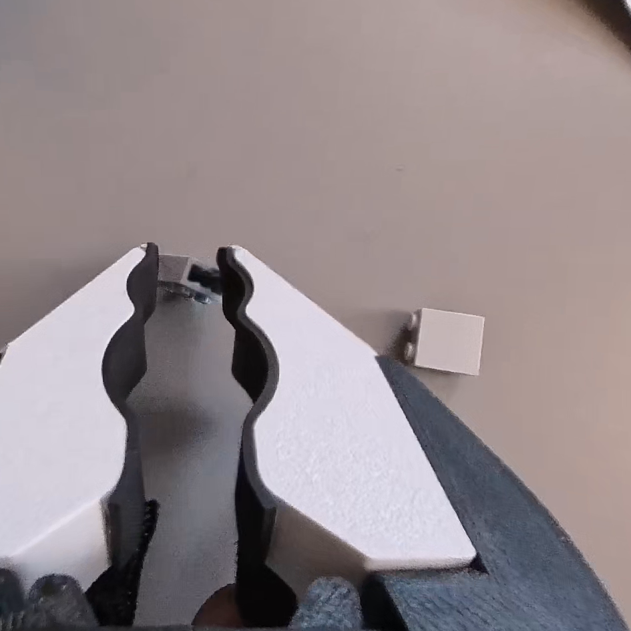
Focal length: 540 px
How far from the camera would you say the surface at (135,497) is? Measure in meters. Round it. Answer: About 0.07 meters from the camera.
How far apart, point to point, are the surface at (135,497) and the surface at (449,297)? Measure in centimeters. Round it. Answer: Approximately 12 centimeters.
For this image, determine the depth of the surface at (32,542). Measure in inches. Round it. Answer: Depth: 2 inches.
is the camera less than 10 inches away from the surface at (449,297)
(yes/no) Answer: Yes.
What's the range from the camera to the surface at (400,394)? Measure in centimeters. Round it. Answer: Close to 9 centimeters.
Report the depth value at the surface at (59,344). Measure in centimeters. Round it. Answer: Maybe 9 centimeters.
